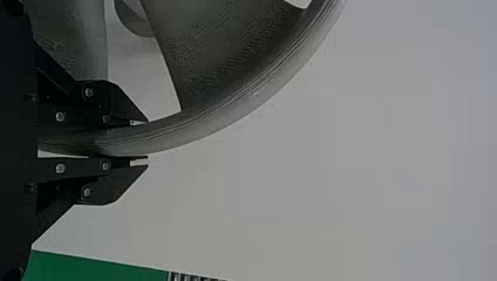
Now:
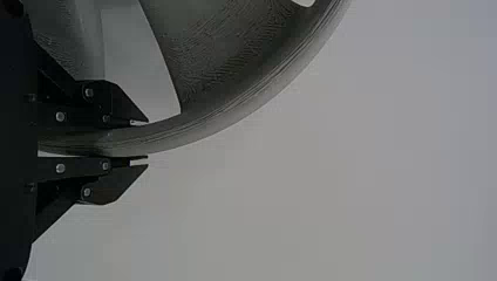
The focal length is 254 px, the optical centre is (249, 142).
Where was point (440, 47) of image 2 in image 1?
[371, 102]
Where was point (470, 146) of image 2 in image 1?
[392, 175]
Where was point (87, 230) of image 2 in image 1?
[105, 221]
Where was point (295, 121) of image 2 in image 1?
[266, 149]
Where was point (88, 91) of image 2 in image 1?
on the gripper
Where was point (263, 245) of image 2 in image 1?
[237, 240]
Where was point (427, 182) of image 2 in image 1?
[360, 199]
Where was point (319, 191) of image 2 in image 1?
[281, 201]
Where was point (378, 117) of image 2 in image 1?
[325, 150]
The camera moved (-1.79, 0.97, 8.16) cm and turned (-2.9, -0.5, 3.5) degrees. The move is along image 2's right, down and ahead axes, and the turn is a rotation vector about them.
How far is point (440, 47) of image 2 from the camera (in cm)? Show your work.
In image 1: (371, 102)
Lens distortion: small
Corrected for the turn = (371, 102) rotated by (2.9, 0.5, -3.5) degrees = (372, 81)
Disparity in x = 372 - 440 = -68 px
Pixels from centre = 372 - 249 = 123 px
Depth = (focal length * move right - pixels from centre * move ahead) / disparity = (254 * (-1.79) - 123 * 8.16) / (-68) = (-454.66 - 1003.68) / (-68) = -1458.34 / (-68) = 21.4 cm
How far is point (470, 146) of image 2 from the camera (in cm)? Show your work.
In image 1: (392, 175)
Lens distortion: small
Corrected for the turn = (392, 175) rotated by (2.9, 0.5, -3.5) degrees = (396, 153)
Disparity in x = 396 - 470 = -74 px
Pixels from centre = 396 - 249 = 147 px
Depth = (focal length * move right - pixels from centre * move ahead) / disparity = (254 * (-1.79) - 147 * 8.16) / (-74) = (-454.66 - 1199.52) / (-74) = -1654.18 / (-74) = 22.4 cm
